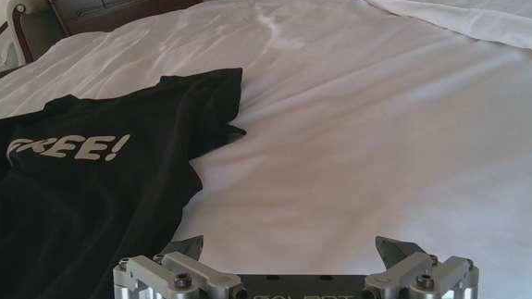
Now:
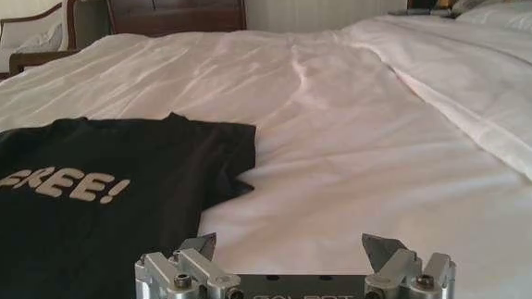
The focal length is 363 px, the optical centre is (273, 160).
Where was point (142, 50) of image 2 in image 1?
[102, 43]
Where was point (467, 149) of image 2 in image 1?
[460, 44]
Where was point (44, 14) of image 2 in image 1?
out of view
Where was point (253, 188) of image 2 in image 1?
[244, 132]
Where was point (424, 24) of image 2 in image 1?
out of view
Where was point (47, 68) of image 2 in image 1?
[7, 79]
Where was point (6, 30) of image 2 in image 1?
out of view
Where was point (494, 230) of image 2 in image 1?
[510, 105]
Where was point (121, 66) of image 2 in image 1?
[83, 60]
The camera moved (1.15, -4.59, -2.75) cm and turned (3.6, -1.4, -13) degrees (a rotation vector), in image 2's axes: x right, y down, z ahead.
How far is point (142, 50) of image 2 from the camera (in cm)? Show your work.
In image 1: (102, 43)
Lens distortion: small
With the camera's turn undone = (102, 43) rotated by (-3.6, 1.4, 13) degrees = (143, 35)
Shift in y = 35 - 50 = -15 px
Pixels from centre = 35 - 160 = -125 px
Depth = (focal length * move down - pixels from centre * move ahead) / shift = (363 * (-4.59) - (-125) * (-2.75)) / (-15) = (-1666.17 - 343.75) / (-15) = -2009.92 / (-15) = 134.0 cm
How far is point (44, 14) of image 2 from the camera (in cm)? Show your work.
In image 1: out of view, so can't triangulate
Estimated depth: about 320.8 cm
